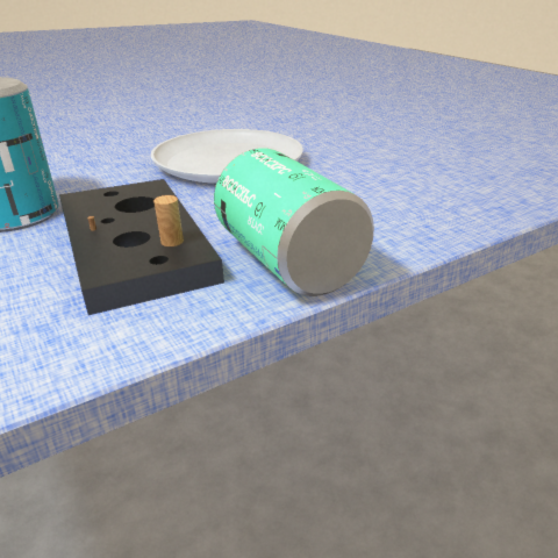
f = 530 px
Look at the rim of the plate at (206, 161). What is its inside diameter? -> 16 cm
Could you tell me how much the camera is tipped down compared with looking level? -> 31 degrees
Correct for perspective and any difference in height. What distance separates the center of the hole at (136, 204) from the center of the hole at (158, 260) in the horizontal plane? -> 11 cm
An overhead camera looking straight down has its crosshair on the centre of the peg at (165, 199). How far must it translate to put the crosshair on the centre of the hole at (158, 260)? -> 3 cm
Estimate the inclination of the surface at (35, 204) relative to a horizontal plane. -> 90 degrees
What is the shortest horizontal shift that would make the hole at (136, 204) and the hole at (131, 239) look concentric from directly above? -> 7 cm
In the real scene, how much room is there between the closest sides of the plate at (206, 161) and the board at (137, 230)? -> 3 cm
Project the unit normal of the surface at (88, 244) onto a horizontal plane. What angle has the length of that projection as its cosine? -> 90 degrees
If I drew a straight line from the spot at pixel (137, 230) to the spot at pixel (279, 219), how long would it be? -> 14 cm
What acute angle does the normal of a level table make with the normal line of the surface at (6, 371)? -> 0 degrees
